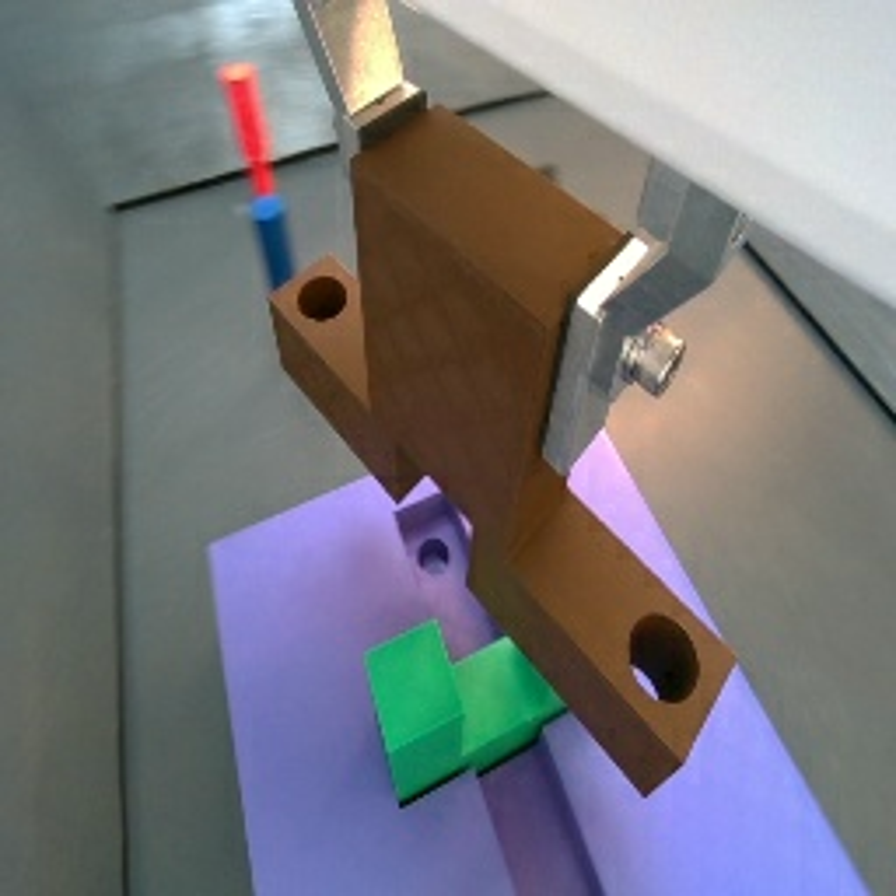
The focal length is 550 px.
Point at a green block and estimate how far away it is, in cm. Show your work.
Location: (411, 677)
Edge pixels: (402, 635), (436, 781)
Span in pixels = √((436 - 402)² + (781 - 635)²) = 150 px
Real span ≈ 5.9 cm
Distance = focal length · real span / span in pixels = 550 · 5.9 / 150 = 21.6 cm
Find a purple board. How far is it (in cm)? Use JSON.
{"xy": [302, 593], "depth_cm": 28.2}
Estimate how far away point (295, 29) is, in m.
0.547
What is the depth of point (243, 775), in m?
0.241
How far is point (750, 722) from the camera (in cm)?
24.9
